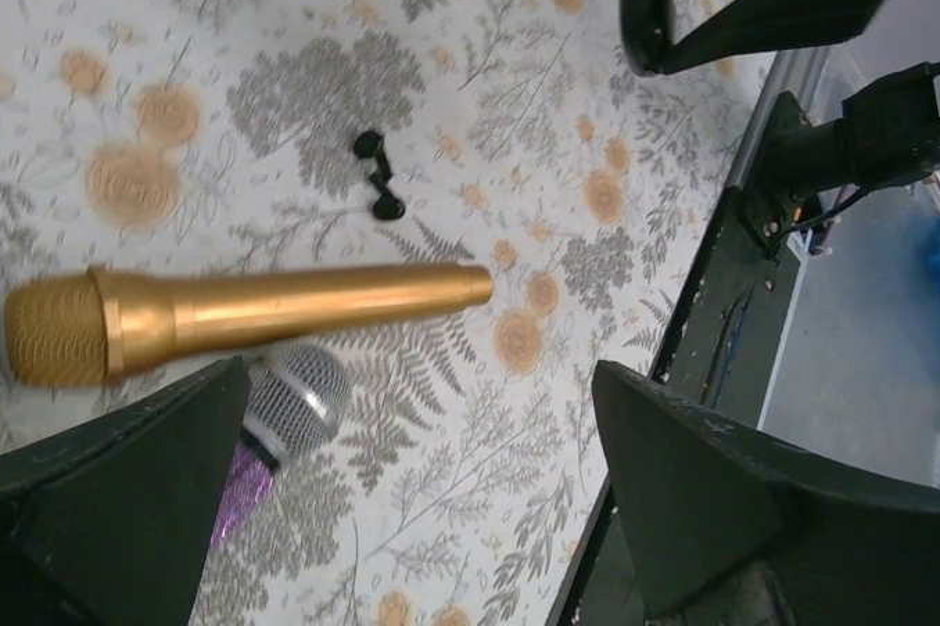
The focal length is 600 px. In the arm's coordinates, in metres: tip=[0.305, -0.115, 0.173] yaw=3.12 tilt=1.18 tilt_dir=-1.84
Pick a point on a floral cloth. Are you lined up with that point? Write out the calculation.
Floral cloth: at (104, 112)
Where the gripper would land if it went straight down: (269, 400)
Error right in the picture ≈ -0.075 m
Error up in the picture ≈ 0.129 m
Picture right, in the arm's axes = (cos(yaw), sin(yaw)) = (cos(3.12), sin(3.12)) = (-1.000, 0.022)
Picture up, in the arm's axes = (-sin(yaw), cos(yaw)) = (-0.022, -1.000)
Move = error right × picture right + error up × picture up = -0.075 × (-1.000, 0.022) + 0.129 × (-0.022, -1.000) = (0.072, -0.131) m
Target = tip + move = (0.305, -0.115) + (0.072, -0.131) = (0.377, -0.246) m
Length of the move = √(0.072² + (-0.131)²) = 0.149 m
Lined up (within 0.02 m)? 0.149 ≥ 0.02, so no
